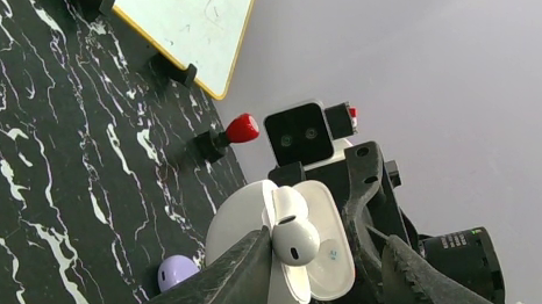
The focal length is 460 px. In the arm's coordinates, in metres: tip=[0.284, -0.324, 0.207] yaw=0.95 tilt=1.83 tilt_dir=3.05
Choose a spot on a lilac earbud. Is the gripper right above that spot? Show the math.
Lilac earbud: pixel (176, 268)
Where the gripper would land: (305, 253)
Error right in the image ≈ 0.042 m (measured parallel to the ground, though from here the point appears left of the landing spot)
Error up in the image ≈ 0.211 m (measured parallel to the ground, though from here the point appears below the landing spot)
Image right, in the arm's axes = (cos(yaw), sin(yaw)) = (cos(0.95), sin(0.95)) = (0.582, 0.813)
Image up, in the arm's axes = (-sin(yaw), cos(yaw)) = (-0.813, 0.582)
Move = error right × image right + error up × image up = 0.042 × (0.582, 0.813) + 0.211 × (-0.813, 0.582) = (-0.147, 0.157) m
Target = tip + move = (0.284, -0.324) + (-0.147, 0.157) = (0.137, -0.167) m
Length of the move = √((-0.147)² + 0.157²) = 0.215 m
Lined up (within 0.02 m)? 0.215 ≥ 0.02, so no
